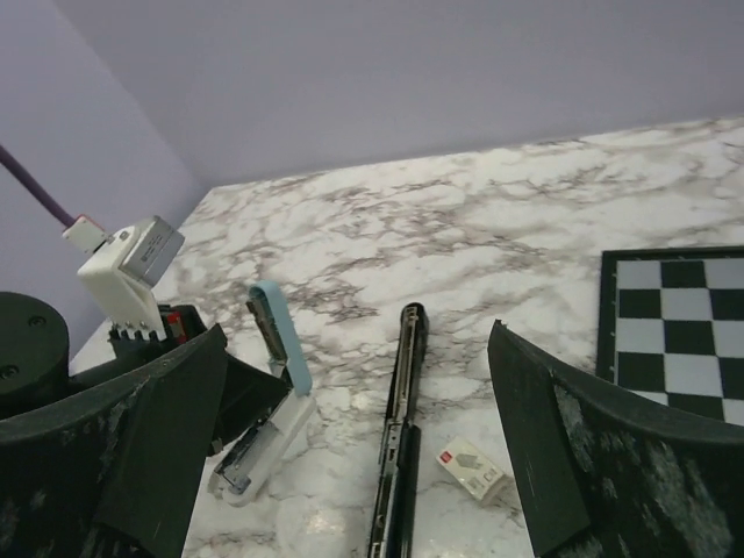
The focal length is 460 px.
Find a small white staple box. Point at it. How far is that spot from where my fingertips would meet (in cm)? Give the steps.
Where the fingertips would meet: pixel (356, 341), depth ≈ 14.9 cm
Small white staple box: pixel (460, 458), depth ≈ 38.8 cm
Ahead = object depth - fingertip depth = 38.8 - 14.9 = 23.9 cm
Right of the fingertips ≈ 7.9 cm
Down from the fingertips ≈ 13.1 cm
Distance = sqrt(ahead^2 + right^2 + down^2) = sqrt(23.9^2 + 7.9^2 + 13.1^2) = 28.4 cm
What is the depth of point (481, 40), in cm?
60.2
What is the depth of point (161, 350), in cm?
27.7
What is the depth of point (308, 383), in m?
0.391
